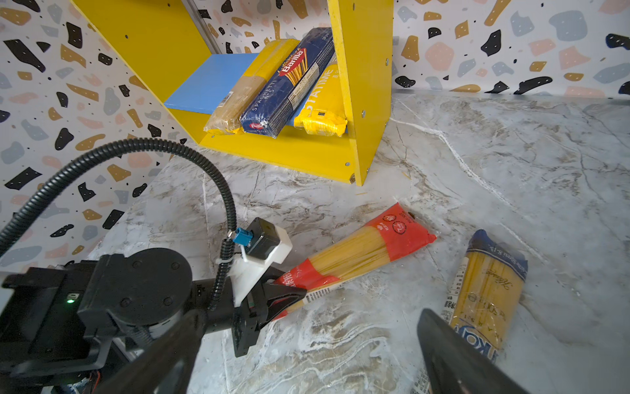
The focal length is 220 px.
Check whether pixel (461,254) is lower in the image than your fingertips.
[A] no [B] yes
A

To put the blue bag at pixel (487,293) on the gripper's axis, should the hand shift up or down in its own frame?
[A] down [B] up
A

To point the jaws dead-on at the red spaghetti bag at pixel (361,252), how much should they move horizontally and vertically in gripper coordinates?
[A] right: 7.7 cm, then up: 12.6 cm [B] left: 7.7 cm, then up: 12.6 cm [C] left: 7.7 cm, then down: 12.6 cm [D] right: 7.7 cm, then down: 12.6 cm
D

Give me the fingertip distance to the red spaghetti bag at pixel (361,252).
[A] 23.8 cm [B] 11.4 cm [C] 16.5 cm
A

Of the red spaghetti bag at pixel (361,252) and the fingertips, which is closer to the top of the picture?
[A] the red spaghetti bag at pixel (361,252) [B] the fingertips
A

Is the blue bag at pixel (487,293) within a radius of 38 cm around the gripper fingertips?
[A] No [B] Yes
B

